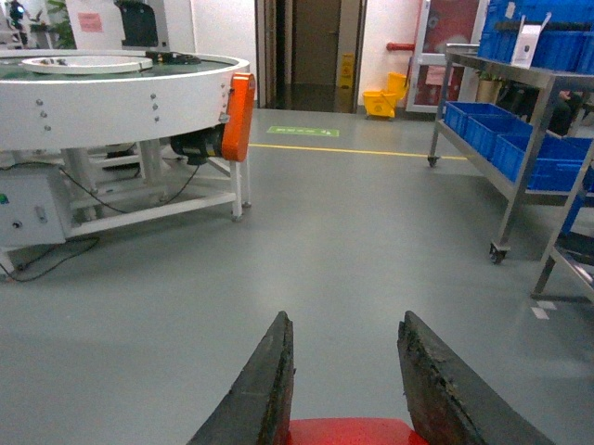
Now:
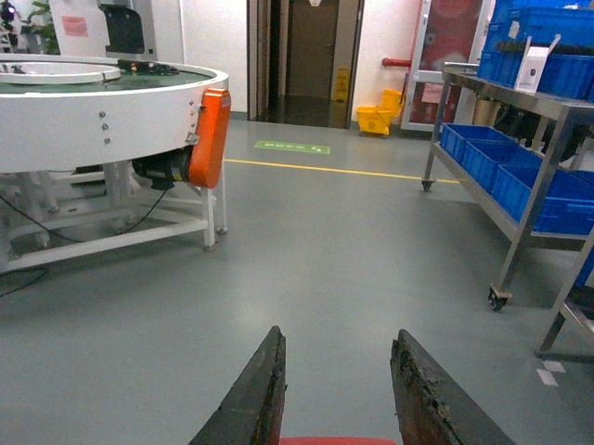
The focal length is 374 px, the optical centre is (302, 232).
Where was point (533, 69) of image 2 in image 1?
[527, 46]
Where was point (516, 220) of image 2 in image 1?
[512, 181]
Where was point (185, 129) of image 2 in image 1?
[217, 109]
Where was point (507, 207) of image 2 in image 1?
[505, 171]
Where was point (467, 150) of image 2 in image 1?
[469, 124]
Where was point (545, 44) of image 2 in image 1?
[537, 22]
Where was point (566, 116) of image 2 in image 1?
[553, 84]
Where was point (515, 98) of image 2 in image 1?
[511, 73]
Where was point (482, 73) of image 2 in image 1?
[482, 52]
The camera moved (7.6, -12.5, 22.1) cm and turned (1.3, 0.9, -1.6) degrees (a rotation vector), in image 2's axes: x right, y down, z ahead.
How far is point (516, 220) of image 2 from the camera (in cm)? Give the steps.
Match in image 1: (512, 181)
Lens distortion: small
With the camera's turn undone = (512, 181) rotated by (-1.3, -0.9, 1.6) degrees = (505, 196)
Parallax in y = 196 - 220 = -24 px
Pixels from centre = 196 - 232 = -36 px
Depth = (focal length * move down - pixels from centre * move ahead) / parallax = (374 * (-12.5) - (-36) * 22.1) / (-24) = (-4675 - (-795.6)) / (-24) = -3879.4 / (-24) = 161.6 cm
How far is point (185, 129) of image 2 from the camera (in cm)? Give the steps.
Match in image 1: (217, 109)
Lens distortion: small
With the camera's turn undone = (217, 109) rotated by (-1.3, -0.9, 1.6) degrees = (215, 116)
Parallax in x = 215 - 185 = 30 px
Pixels from centre = 215 - 302 = -87 px
Depth = (focal length * move right - pixels from centre * move ahead) / parallax = (374 * 7.6 - (-87) * 22.1) / 30 = (2842.4 - (-1922.7)) / 30 = 4765.1 / 30 = 158.8 cm
